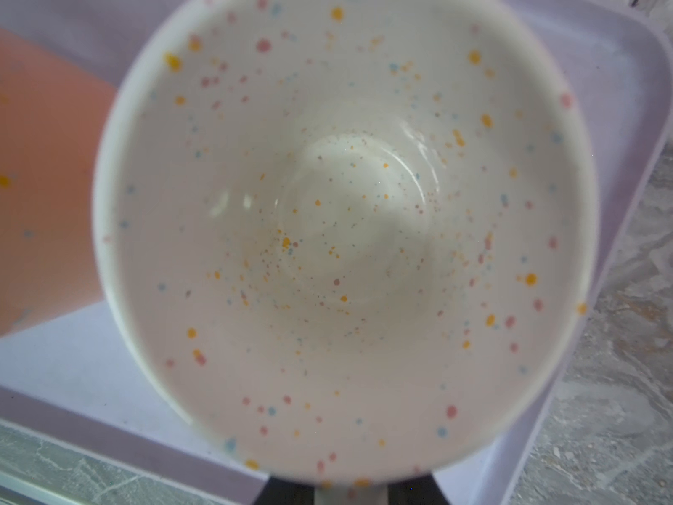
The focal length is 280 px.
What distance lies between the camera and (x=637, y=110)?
0.410ft

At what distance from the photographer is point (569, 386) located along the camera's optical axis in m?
0.149

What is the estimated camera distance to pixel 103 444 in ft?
0.526

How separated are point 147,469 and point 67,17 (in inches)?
8.48

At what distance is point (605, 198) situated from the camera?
132 mm

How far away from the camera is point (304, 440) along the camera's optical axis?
2.43 inches

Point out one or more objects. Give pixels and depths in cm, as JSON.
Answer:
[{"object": "speckled white cup", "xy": [346, 219], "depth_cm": 13.4}]

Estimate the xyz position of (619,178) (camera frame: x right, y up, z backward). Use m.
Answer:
(0.135, 0.033, -0.129)

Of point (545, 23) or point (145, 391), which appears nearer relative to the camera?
point (545, 23)

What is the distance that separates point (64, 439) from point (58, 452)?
0.032 meters

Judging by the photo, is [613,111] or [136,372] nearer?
[613,111]

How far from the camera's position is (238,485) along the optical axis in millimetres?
161

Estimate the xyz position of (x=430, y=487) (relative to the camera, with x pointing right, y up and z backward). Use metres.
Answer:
(0.020, -0.048, -0.062)

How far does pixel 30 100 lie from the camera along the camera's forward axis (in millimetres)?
69

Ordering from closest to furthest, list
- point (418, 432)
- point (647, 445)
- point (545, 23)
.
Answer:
point (418, 432) → point (545, 23) → point (647, 445)

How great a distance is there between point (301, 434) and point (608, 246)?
15.3 cm

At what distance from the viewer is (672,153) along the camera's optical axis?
0.429 feet
